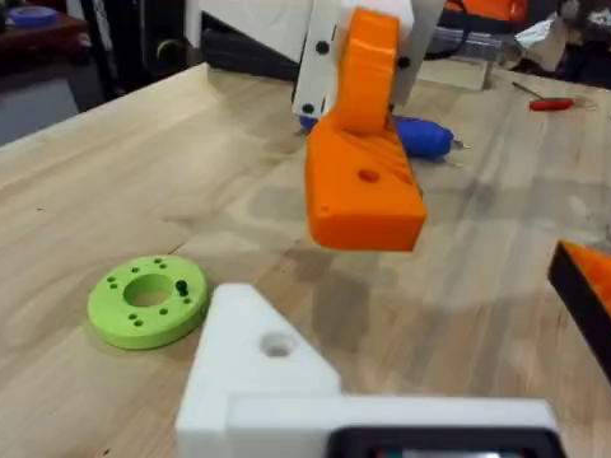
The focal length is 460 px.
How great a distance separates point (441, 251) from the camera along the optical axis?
44.4cm

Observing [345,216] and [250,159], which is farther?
[250,159]

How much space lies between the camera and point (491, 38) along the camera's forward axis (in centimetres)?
73.9

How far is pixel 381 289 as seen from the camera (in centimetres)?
40.3

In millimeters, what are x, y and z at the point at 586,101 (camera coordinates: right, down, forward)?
(483, -220, 768)

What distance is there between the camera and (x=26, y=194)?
52.1 centimetres

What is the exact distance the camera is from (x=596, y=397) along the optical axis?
0.32 meters

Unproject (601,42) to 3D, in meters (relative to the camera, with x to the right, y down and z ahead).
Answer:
(0.948, -0.598, 1.427)

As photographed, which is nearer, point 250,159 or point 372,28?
point 372,28

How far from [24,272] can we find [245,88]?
1.564 ft

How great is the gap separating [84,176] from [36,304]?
20.6cm

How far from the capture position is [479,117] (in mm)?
707

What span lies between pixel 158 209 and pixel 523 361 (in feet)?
1.24

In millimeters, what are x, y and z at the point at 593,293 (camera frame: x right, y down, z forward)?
(89, 20, 137)

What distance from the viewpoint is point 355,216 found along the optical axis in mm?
165

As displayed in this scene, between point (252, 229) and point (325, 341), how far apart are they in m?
0.16

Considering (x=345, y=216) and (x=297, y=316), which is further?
(x=297, y=316)

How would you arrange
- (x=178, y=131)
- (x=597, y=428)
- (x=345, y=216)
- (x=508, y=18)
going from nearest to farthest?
(x=345, y=216) → (x=597, y=428) → (x=178, y=131) → (x=508, y=18)

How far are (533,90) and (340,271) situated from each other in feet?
1.98

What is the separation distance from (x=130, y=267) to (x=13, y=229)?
0.518ft

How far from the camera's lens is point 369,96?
19.5 cm

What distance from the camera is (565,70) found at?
1368 mm

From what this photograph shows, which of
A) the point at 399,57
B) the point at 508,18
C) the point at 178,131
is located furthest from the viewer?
the point at 508,18
